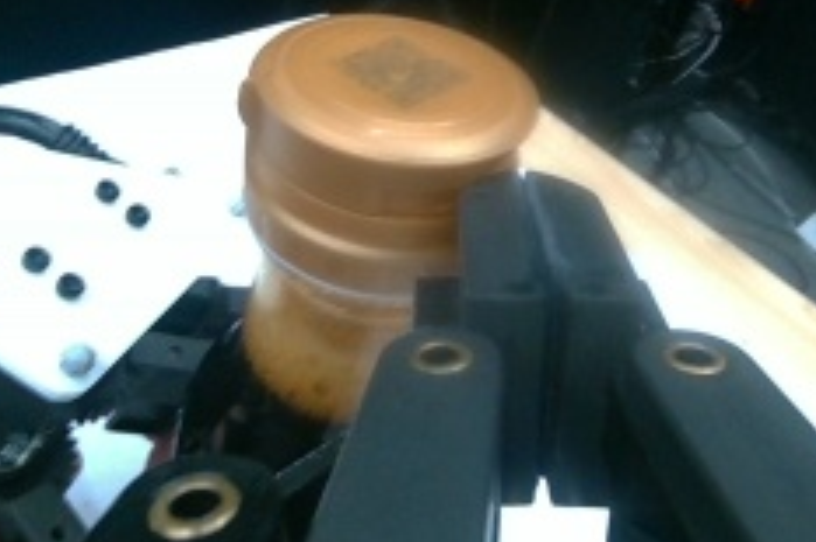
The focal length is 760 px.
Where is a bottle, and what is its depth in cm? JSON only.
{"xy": [404, 152], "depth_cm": 9.1}
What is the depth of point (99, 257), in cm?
13.4
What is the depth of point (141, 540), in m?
0.054
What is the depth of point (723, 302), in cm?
47.6
